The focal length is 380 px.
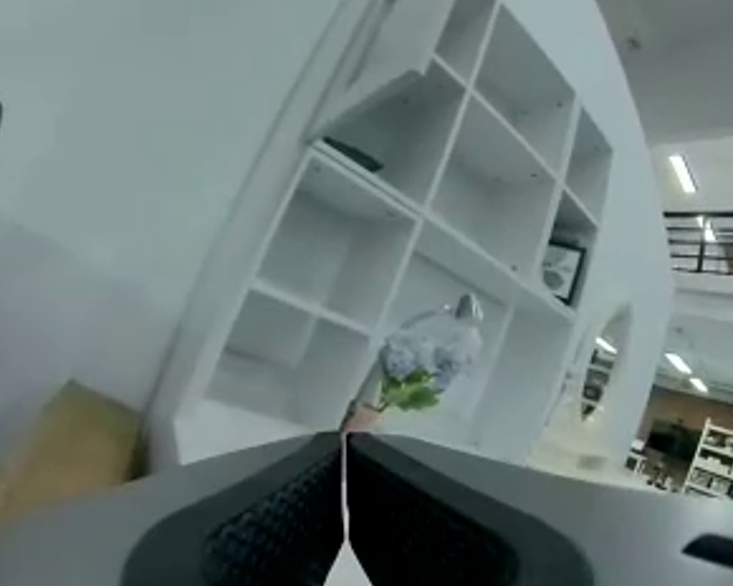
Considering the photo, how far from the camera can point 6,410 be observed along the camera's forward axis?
0.59 m

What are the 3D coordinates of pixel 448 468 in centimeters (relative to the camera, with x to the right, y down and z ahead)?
(2.1, 4.4, 9.2)

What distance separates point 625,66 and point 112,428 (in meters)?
5.71

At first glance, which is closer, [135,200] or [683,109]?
[135,200]

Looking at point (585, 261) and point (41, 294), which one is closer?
point (41, 294)

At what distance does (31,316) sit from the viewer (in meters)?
0.60

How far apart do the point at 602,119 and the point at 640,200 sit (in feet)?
1.79

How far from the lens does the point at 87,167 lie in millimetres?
613

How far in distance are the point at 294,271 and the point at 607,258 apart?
4.807 feet

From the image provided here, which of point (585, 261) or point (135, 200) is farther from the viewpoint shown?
point (585, 261)

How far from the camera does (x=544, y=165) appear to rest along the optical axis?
0.92m

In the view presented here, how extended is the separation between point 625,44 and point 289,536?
5.51 meters

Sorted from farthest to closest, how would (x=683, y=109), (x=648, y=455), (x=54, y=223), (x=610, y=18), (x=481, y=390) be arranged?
(x=648, y=455) > (x=683, y=109) > (x=610, y=18) > (x=481, y=390) > (x=54, y=223)

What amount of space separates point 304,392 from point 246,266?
14.33 inches

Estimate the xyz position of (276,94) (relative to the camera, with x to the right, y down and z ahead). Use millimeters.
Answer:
(-203, -451, 780)

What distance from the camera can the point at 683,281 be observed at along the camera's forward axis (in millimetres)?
3567

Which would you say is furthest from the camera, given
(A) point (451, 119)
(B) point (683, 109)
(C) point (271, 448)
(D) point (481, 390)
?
(B) point (683, 109)

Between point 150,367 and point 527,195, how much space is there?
104.6 cm

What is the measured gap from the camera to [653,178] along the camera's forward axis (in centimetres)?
182.1

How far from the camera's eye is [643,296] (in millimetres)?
1867

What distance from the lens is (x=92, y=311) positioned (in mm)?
660

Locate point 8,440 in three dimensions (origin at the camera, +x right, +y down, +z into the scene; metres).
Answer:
(-0.732, 0.335, 0.593)

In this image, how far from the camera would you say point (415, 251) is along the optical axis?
1.03 m
